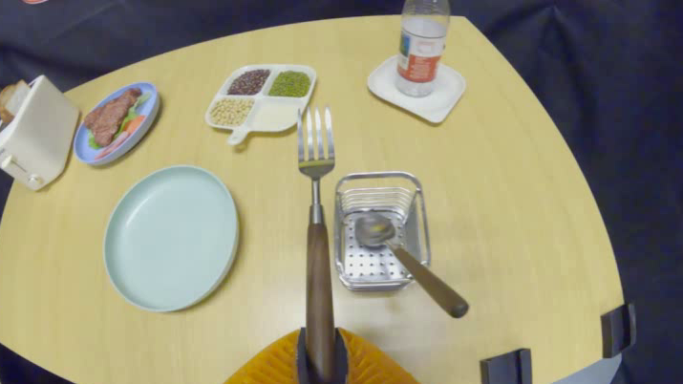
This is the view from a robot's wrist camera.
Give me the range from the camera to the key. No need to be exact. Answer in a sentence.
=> I can't see the key here.
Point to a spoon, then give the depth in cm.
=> (407, 260), 21 cm
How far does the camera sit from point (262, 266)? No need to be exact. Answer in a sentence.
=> It's roughly 32 cm from the lens.
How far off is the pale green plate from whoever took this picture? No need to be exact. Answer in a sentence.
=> The camera is 34 cm from the pale green plate.
